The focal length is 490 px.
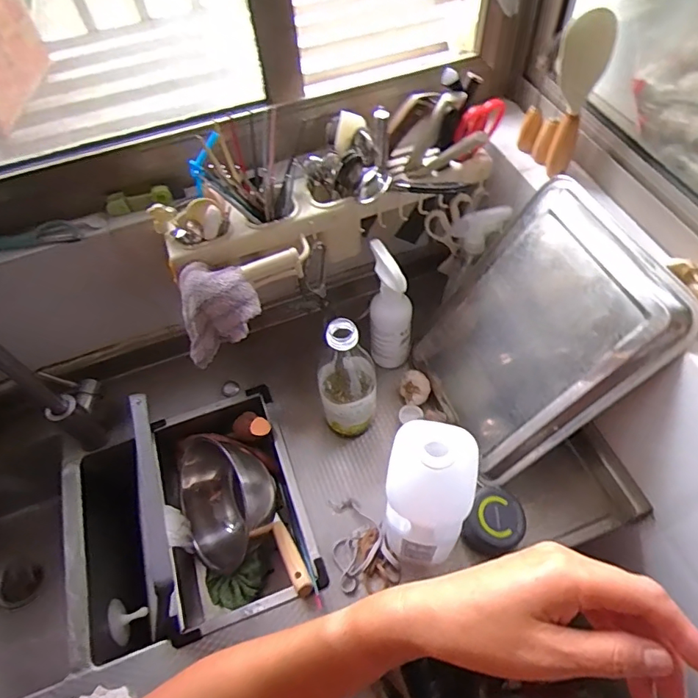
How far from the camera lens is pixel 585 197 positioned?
2.192 feet

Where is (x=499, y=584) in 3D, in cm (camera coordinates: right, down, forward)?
(8.1, 12.6, 26.3)

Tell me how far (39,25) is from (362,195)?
0.974 meters

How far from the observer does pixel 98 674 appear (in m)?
0.659

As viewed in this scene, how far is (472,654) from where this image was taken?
0.835 feet

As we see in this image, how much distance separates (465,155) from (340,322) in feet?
1.107

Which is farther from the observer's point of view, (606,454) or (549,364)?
(606,454)

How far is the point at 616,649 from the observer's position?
0.243 metres

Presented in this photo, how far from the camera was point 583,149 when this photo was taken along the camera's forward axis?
69.9 centimetres

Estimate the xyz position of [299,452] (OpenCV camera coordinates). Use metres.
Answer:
(-0.082, 0.171, 0.819)

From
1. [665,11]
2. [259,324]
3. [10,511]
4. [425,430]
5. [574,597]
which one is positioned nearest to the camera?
[574,597]

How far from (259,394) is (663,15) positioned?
789mm

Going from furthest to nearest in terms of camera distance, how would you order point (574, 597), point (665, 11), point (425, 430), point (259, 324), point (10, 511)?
1. point (10, 511)
2. point (259, 324)
3. point (665, 11)
4. point (425, 430)
5. point (574, 597)

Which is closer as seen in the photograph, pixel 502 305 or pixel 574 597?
pixel 574 597

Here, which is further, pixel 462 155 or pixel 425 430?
pixel 462 155

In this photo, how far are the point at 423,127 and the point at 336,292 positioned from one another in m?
0.382

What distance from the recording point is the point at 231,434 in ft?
2.914

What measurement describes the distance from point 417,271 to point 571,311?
373 millimetres

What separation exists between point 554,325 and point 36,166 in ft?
2.404

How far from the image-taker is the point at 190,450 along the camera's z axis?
0.785m

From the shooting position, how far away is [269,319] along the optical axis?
87.1 cm

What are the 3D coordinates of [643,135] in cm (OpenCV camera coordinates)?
(40.6, -29.3, 67.9)

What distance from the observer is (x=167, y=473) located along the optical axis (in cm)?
86.0
